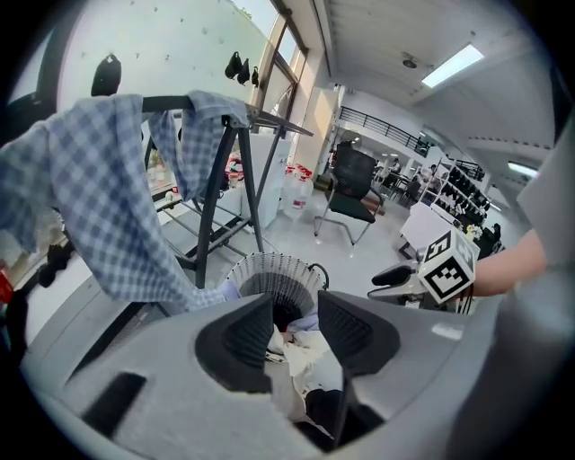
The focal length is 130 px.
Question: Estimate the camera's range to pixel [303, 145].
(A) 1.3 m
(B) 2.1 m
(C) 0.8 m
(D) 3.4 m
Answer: (B) 2.1 m

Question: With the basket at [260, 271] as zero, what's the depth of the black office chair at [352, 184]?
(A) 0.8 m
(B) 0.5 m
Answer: (A) 0.8 m

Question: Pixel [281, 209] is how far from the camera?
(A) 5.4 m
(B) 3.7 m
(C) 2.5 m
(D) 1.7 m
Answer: (D) 1.7 m

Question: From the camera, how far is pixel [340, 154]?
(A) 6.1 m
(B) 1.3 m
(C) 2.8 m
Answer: (B) 1.3 m

